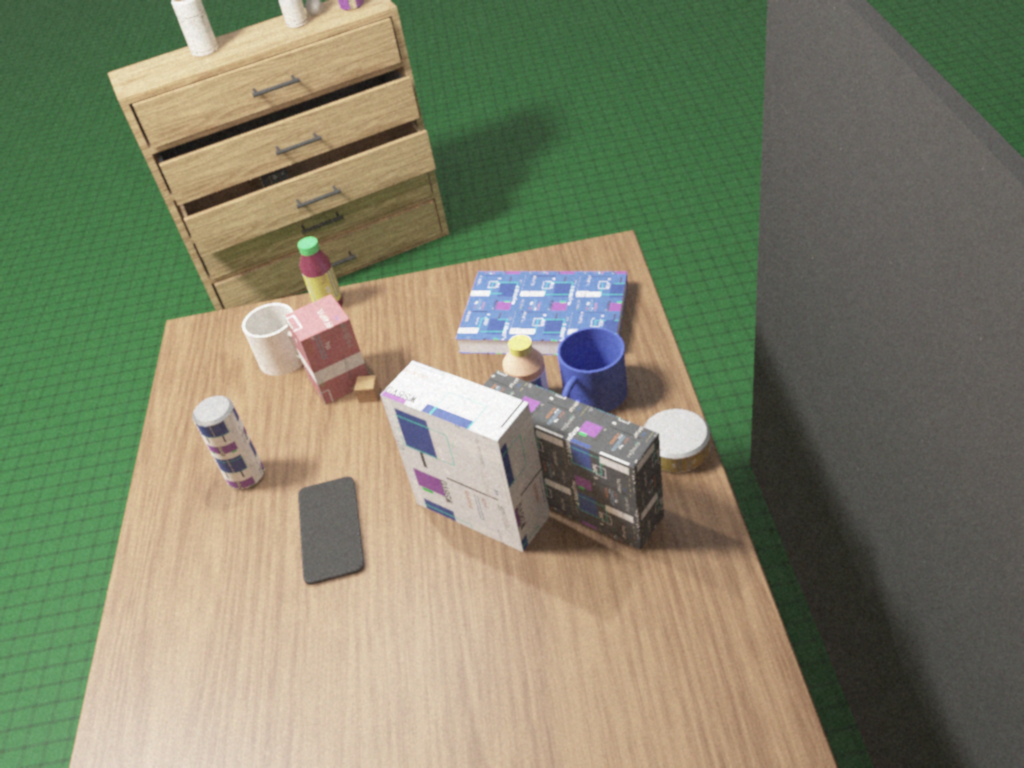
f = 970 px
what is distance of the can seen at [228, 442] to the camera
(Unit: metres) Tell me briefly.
The can seen at [228, 442] sits 1.25 meters from the camera.
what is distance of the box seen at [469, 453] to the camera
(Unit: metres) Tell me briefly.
The box seen at [469, 453] sits 1.08 meters from the camera.
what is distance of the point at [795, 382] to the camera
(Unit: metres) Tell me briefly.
The point at [795, 382] sits 1.61 meters from the camera.
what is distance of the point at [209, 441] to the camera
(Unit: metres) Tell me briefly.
The point at [209, 441] sits 1.24 meters from the camera.
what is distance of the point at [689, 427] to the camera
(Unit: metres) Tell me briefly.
The point at [689, 427] sits 1.23 meters from the camera.
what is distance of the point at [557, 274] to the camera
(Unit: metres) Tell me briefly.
The point at [557, 274] sits 1.50 meters from the camera.
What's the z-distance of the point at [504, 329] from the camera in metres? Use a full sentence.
The image puts the point at [504, 329] at a depth of 1.43 meters.
